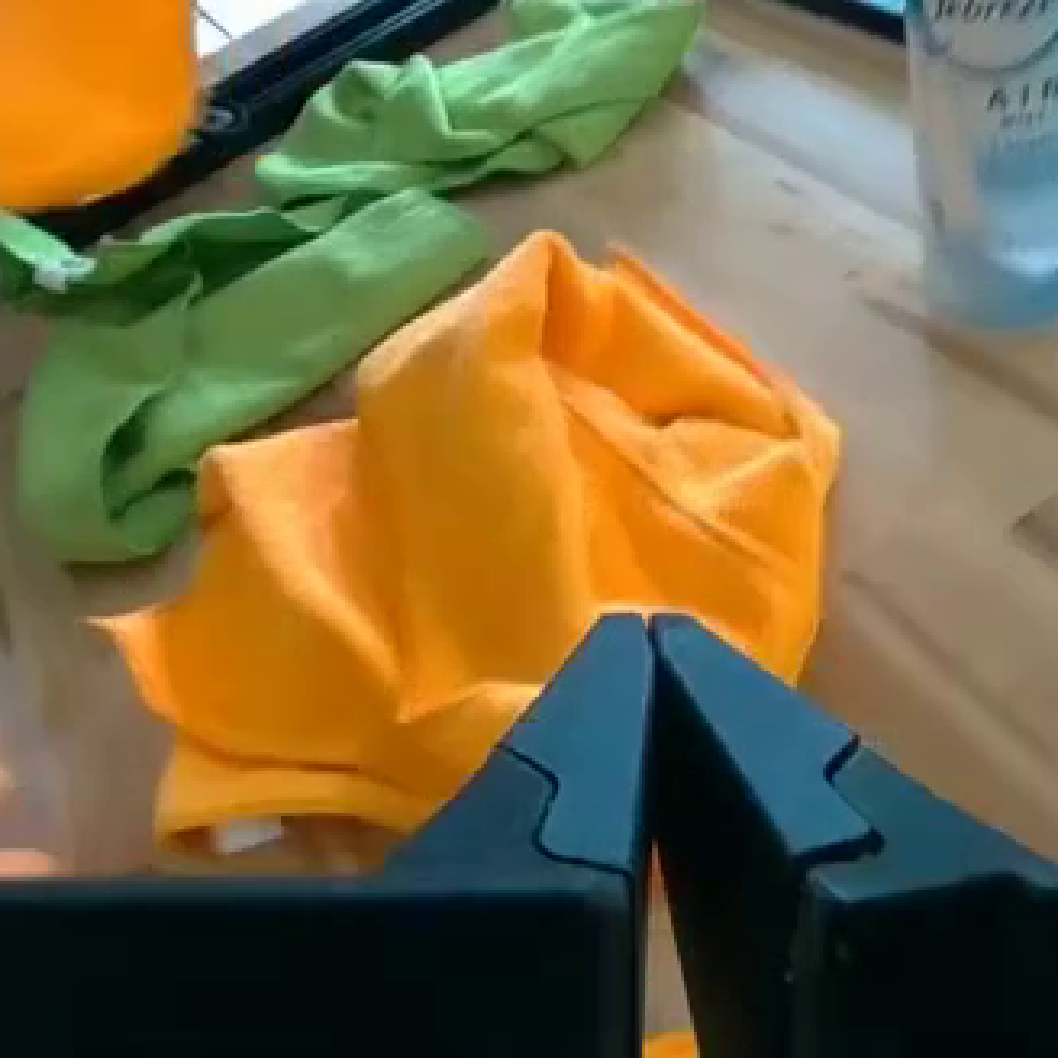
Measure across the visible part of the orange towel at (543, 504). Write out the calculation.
True size: about 25.5 cm
Endpoints: (134, 664), (807, 401)
Size in pixels = sqrt((807 - 134)^2 + (664 - 401)^2) = 723 px
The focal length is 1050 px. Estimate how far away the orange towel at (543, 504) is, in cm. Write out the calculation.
Distance = focal length * true size / size in pixels = 1050 * 25.5 / 723 = 37.0 cm
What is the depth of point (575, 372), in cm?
38.7
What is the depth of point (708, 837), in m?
0.080
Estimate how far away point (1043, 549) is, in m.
0.322
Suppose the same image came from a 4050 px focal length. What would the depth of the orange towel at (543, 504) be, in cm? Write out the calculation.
Distance = focal length * true size / size in pixels = 4050 * 25.5 / 723 = 142.8 cm
